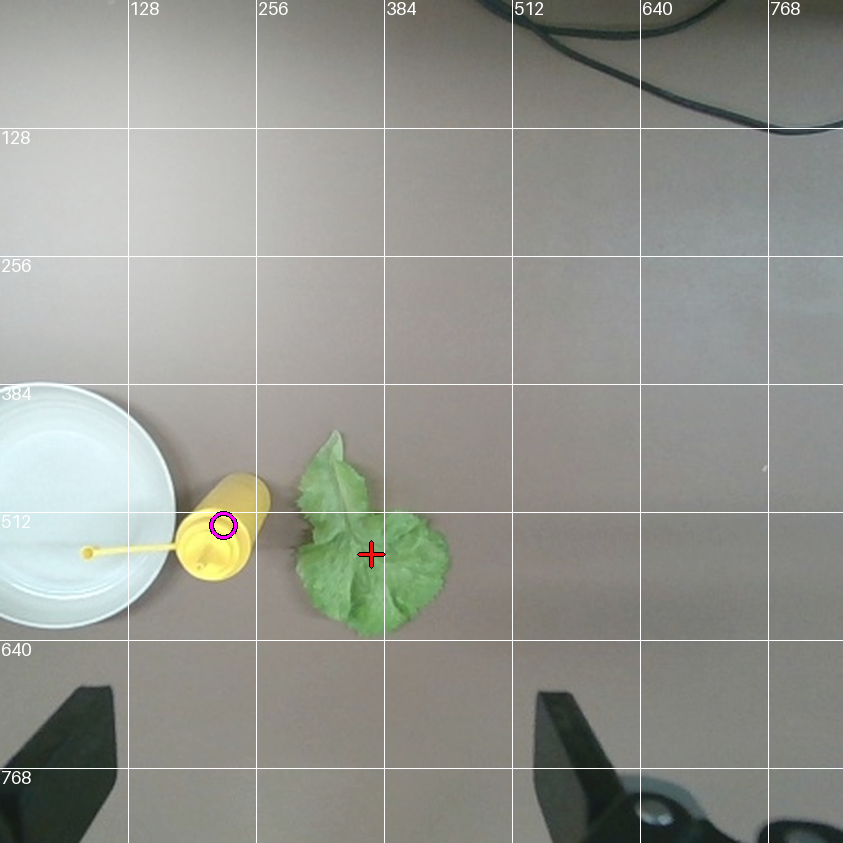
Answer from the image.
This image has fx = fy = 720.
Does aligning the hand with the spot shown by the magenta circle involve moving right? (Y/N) N
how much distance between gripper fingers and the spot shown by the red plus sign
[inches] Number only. 17
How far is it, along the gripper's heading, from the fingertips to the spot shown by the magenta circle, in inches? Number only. 11
